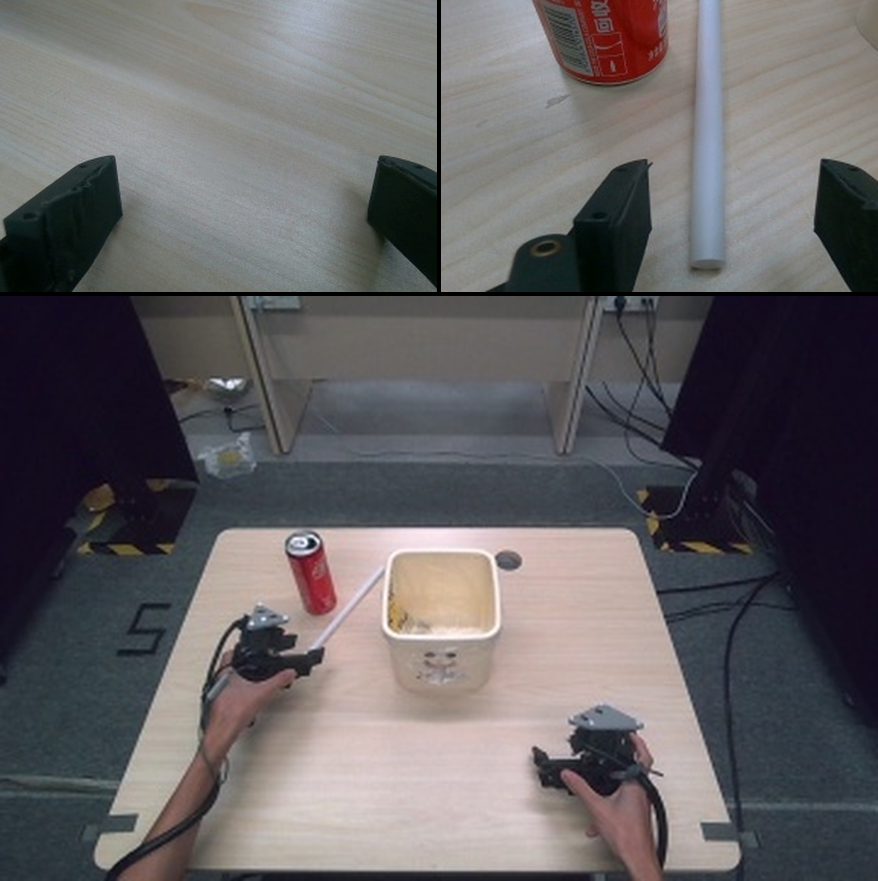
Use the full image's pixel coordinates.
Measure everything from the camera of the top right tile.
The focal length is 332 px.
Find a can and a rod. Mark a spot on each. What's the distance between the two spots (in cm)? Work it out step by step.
Can: at (597, 25), depth ≈ 12.5 cm
Rod: at (707, 124), depth ≈ 14.5 cm
Difference across the image ≈ 5.5 cm
Depth difference = 14.5 - 12.5 = 2.0 cm
Straight-line distance = sqrt(difference across the image^2 + depth difference^2) = sqrt(5.5^2 + 2.0^2) = 5.9 cm
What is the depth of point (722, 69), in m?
0.17
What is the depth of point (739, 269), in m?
0.12
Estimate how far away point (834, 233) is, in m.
0.09
